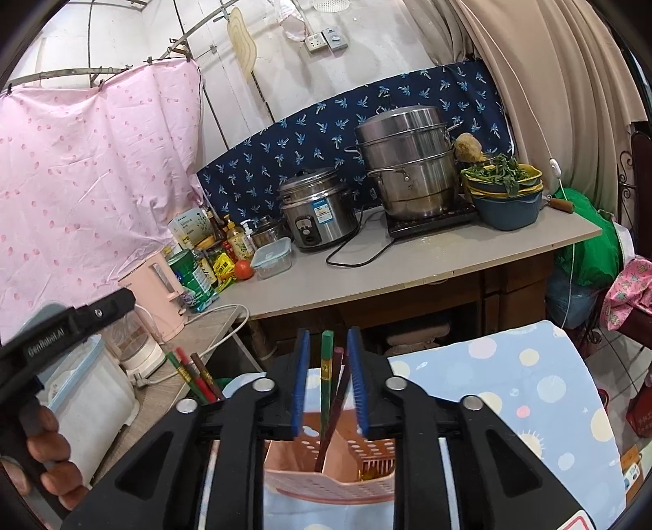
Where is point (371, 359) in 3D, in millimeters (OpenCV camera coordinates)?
(17, 32, 91)

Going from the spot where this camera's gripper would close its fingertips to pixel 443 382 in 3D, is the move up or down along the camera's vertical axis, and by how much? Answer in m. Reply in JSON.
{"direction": "down", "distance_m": 0.127}

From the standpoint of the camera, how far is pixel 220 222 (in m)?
1.225

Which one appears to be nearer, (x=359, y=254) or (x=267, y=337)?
(x=359, y=254)

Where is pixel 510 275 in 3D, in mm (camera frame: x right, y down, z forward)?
(536, 5, 601)

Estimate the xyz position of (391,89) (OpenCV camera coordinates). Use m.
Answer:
(0.258, -0.743, 0.792)

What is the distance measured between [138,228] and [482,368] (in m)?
1.122

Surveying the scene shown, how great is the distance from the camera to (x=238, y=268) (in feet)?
3.009

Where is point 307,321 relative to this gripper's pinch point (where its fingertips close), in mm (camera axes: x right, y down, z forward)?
(-68, 116, 675)

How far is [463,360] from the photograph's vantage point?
0.344m

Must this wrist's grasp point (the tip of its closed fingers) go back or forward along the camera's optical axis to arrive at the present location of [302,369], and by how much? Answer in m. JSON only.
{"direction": "back", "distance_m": 0.041}

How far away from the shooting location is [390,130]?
0.587 meters

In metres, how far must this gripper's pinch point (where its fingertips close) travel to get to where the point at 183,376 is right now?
0.200

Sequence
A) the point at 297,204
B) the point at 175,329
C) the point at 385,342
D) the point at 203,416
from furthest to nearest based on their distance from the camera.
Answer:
the point at 385,342, the point at 297,204, the point at 175,329, the point at 203,416

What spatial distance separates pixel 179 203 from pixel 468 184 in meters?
1.197

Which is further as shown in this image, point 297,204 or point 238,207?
point 238,207

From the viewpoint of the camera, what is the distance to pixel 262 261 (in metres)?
0.831

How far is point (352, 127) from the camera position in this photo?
0.906 m

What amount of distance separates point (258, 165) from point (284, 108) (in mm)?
309

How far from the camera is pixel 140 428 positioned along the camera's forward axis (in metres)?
0.340

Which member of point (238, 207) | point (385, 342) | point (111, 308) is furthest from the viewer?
point (238, 207)

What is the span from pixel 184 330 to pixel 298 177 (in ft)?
2.085

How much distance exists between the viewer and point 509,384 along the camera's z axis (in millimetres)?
265

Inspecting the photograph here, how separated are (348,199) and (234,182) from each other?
2.024 ft

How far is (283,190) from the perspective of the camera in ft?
2.700

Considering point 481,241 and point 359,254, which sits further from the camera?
point 359,254

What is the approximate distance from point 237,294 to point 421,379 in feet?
2.236
